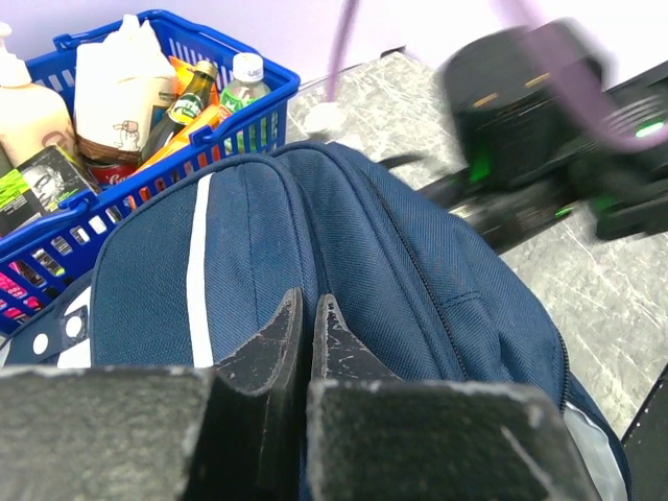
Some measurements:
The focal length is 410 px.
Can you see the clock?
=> no
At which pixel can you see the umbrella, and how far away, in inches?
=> I can't see the umbrella here.
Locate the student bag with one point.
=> (x=418, y=271)
